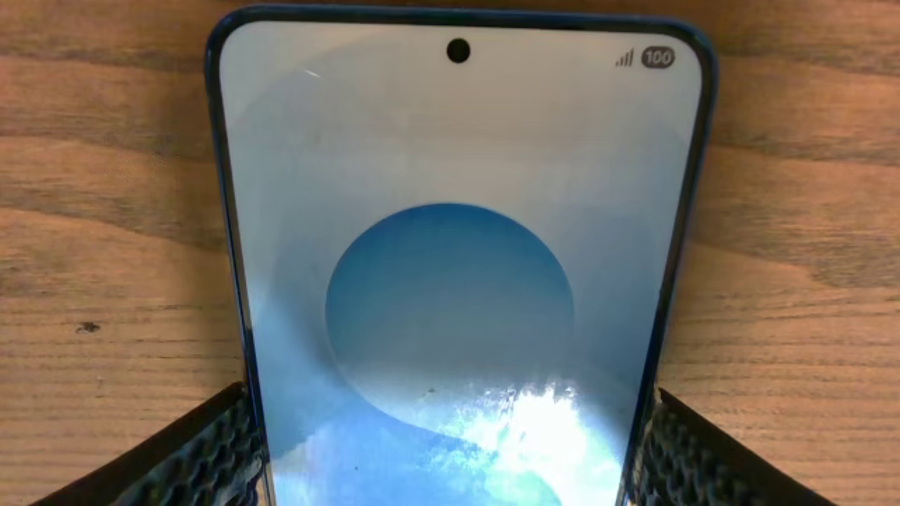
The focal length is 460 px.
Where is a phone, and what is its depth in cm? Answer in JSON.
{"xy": [460, 146], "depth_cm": 6.6}
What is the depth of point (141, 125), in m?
0.076
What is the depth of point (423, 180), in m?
0.068
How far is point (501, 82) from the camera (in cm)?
6.2
